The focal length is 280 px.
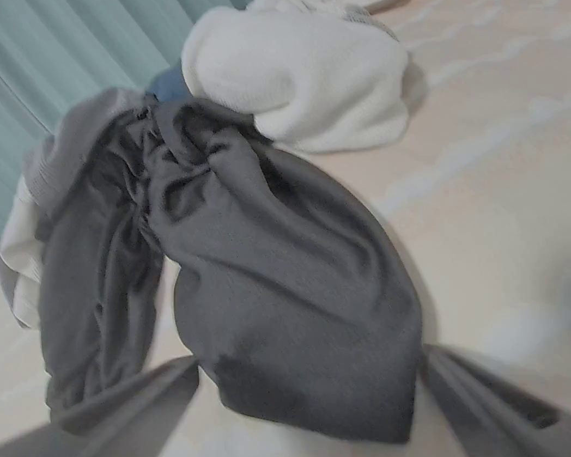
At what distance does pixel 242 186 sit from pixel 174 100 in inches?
4.61

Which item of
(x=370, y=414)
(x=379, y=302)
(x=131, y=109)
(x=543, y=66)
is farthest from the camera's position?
(x=131, y=109)

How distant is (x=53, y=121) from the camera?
125.6 centimetres

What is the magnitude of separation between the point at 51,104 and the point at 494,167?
6.105 feet

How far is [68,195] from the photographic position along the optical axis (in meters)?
0.22

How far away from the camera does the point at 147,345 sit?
0.508ft

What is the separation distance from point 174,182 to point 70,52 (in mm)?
1534

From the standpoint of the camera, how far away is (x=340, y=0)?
344mm

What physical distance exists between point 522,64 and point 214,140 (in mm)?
224

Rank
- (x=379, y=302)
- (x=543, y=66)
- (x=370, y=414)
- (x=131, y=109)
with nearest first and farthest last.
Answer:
(x=370, y=414) < (x=379, y=302) < (x=543, y=66) < (x=131, y=109)

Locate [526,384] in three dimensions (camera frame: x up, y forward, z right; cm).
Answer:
(-4.6, 6.0, 6.9)

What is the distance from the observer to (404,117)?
0.16 metres

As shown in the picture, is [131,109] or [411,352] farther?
[131,109]

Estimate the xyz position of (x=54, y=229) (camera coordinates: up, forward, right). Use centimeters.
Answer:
(-0.3, 22.3, -21.6)

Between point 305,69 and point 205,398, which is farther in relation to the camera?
point 305,69

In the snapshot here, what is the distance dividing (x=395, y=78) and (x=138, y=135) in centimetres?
22.7

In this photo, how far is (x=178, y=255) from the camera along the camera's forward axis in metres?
0.16

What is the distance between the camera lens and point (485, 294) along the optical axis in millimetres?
82

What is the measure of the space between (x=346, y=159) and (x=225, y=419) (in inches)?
5.93

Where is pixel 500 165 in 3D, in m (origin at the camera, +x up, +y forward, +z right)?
(0.028, 0.106, 0.097)

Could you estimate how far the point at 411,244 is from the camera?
0.11m

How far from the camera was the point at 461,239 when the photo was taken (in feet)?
0.32

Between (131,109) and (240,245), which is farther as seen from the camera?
(131,109)
